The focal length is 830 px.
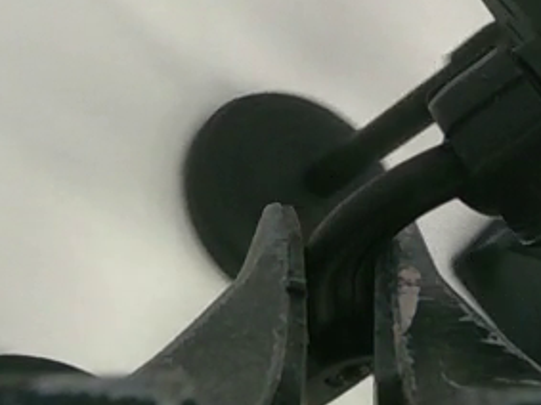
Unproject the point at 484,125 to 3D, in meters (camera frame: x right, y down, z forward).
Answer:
(0.031, -0.011, 0.115)

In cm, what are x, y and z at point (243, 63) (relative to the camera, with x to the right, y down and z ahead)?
(-1.3, -7.1, 41.9)

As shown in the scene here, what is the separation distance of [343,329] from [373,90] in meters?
0.362

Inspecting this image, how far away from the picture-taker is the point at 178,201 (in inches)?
14.26

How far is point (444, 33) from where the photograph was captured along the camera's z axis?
20.54 inches

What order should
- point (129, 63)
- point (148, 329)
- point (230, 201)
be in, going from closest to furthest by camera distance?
point (148, 329) → point (230, 201) → point (129, 63)

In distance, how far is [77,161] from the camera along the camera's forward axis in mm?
347

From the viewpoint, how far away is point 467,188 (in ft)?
0.386

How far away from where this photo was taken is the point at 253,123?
15.20 inches

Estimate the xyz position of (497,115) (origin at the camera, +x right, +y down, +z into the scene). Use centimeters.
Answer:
(3.2, -1.2, 11.5)

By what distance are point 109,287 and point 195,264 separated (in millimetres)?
39

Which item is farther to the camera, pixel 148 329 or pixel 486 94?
pixel 148 329

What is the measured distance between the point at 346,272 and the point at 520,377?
0.041 metres

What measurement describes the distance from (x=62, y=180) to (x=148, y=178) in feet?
0.121

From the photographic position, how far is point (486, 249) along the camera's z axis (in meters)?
0.422

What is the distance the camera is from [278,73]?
428mm

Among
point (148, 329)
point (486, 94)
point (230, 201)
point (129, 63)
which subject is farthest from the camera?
point (129, 63)

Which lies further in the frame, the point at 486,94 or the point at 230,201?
the point at 230,201

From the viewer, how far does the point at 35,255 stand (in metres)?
0.321

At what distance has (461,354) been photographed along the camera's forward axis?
0.081 metres

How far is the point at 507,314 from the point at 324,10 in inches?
7.77

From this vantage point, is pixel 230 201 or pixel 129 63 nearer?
pixel 230 201

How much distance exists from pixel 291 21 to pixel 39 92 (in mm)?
155
